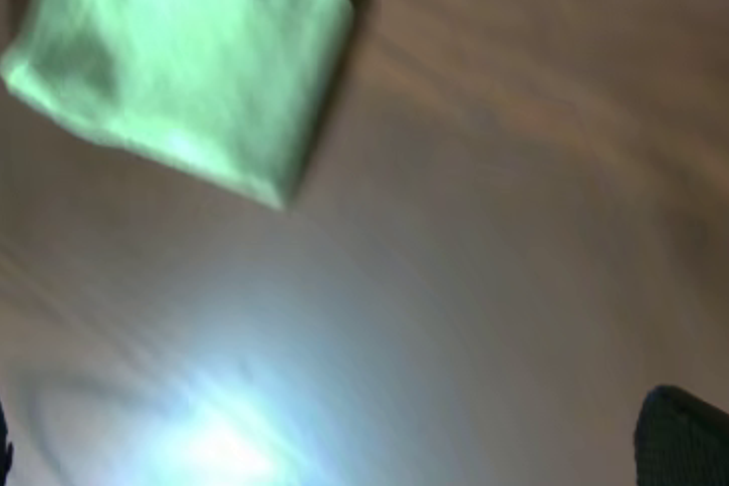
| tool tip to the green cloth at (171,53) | 246mm. |
